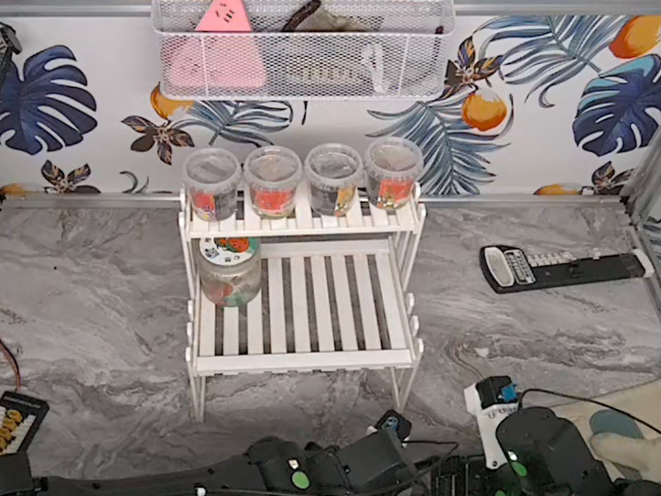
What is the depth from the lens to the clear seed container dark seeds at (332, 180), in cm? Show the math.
Edges: (332, 144), (332, 215)
Physical size ~ 8.6 cm
Size in pixels = 215 - 144 = 71 px
Focal length ~ 680 px
Depth = focal length * physical size / size in pixels = 680 * 8.6 / 71 = 82.4 cm
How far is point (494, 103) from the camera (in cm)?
112.3
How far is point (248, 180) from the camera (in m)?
0.790
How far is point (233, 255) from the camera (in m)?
0.879
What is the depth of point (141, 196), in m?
1.276
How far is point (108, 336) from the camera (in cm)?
106.6
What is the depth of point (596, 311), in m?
1.096
